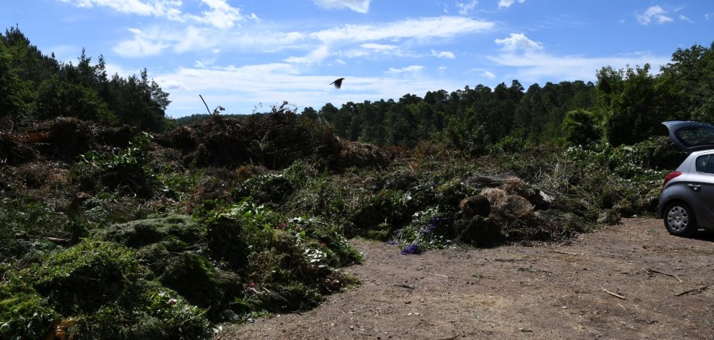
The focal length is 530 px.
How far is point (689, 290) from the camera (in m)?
5.93
